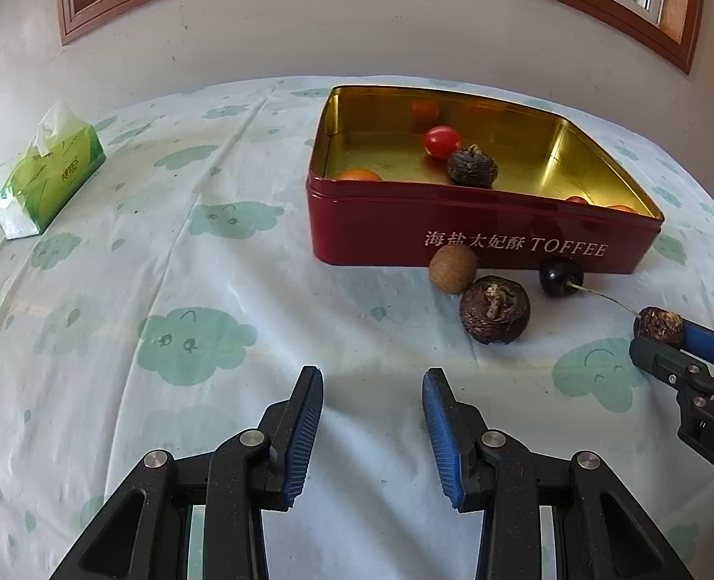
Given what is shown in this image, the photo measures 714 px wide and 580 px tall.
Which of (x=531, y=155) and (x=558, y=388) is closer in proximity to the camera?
(x=558, y=388)

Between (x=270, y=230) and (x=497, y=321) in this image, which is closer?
(x=497, y=321)

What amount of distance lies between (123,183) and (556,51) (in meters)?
0.77

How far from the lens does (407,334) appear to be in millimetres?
150

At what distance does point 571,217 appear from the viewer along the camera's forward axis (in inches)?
5.77

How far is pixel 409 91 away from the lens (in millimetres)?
256

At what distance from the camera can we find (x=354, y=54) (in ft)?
1.66

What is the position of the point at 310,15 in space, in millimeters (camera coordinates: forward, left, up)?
(445, 94, 506)

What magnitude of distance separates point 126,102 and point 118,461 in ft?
2.63

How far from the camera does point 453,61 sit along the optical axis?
19.89 inches

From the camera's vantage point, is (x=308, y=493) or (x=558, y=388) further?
(x=558, y=388)

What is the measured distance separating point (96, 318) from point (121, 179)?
0.18 meters

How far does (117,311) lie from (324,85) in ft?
1.32

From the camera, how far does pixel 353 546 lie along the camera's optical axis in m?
0.09

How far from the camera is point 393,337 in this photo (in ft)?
0.49

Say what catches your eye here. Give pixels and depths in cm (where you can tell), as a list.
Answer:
- chestnut (658,323)
- tan round fruit (453,268): 15.1 cm
- white cloth (182,276): 17.1 cm
- red toffee tin (476,231): 15.9 cm
- dark cherry (559,275): 15.4 cm
- green tissue pack (49,175)

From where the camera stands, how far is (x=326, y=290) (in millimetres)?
167

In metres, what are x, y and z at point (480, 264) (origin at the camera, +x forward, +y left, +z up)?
(0.176, -0.070, 0.015)
